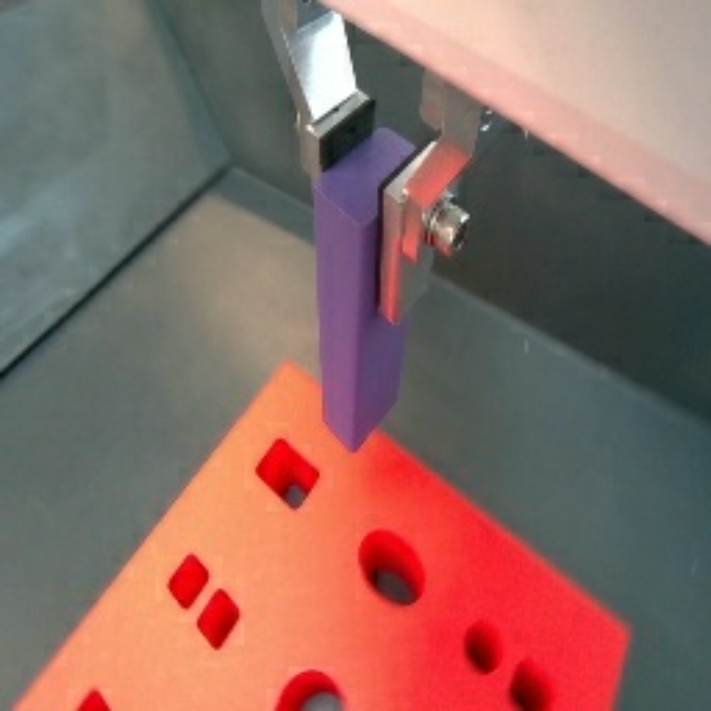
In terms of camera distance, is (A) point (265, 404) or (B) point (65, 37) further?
(B) point (65, 37)

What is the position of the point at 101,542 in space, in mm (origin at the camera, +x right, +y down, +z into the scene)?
(-173, 99, 303)

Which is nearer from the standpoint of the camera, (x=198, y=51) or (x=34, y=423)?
(x=34, y=423)

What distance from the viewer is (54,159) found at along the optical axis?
1.369 feet

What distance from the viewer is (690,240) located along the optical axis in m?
0.276

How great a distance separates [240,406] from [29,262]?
0.235m

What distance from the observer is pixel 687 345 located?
300 mm

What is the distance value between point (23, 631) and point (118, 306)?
0.217 metres

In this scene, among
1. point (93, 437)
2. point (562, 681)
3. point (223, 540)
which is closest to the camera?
point (562, 681)

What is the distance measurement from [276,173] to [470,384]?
27.7 centimetres

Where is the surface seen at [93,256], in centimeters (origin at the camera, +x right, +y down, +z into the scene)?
(-25.3, -7.3, 42.7)

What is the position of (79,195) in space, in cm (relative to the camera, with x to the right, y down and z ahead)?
(-26.6, -11.9, 42.6)

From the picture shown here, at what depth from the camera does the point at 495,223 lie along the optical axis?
0.351 metres

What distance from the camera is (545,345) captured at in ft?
1.174

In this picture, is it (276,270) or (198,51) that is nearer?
(276,270)

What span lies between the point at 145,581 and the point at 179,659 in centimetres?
3.9

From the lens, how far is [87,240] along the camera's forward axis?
0.426 m

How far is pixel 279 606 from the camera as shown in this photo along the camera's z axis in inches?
8.94

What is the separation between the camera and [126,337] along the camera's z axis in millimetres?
395

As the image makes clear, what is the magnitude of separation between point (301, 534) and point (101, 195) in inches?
13.95

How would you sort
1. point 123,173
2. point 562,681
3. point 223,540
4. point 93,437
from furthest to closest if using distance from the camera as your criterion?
point 123,173 → point 93,437 → point 223,540 → point 562,681

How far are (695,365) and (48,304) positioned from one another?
536 mm

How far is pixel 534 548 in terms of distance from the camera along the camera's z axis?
281 millimetres
